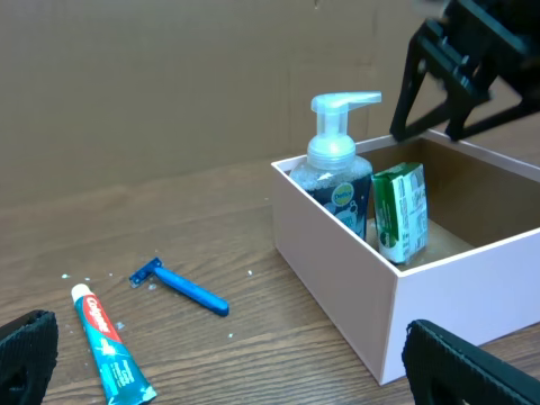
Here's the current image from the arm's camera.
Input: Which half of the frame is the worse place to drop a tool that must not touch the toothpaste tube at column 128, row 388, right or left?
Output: Left
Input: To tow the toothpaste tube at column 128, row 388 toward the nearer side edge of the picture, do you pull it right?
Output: No
